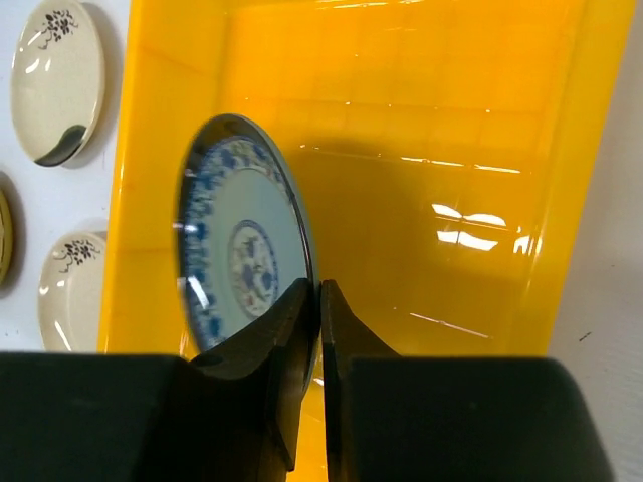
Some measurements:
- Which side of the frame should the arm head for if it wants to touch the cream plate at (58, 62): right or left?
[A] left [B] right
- [A] left
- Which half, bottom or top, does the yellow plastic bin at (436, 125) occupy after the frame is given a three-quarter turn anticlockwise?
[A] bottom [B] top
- [A] bottom
